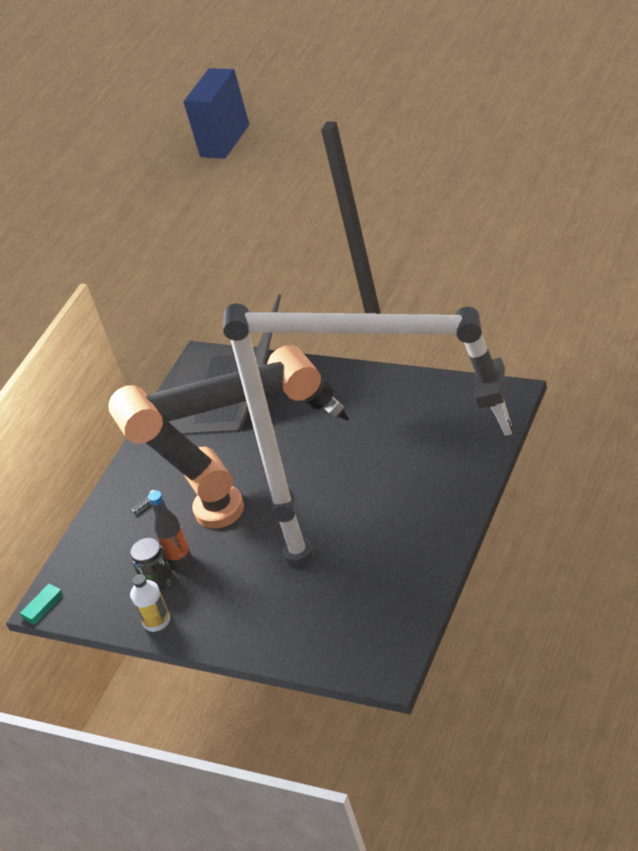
- depth reading for the bottle at [149, 603] (metres): 3.6
- deeper object, the jar at [152, 562] vs the spot at [80, 386]: spot at [80, 386]
- distance camera to the block at [41, 604] (metres): 3.7
- Euclidean distance the spot at [562, 720] to the spot at [213, 335] (metres): 2.2
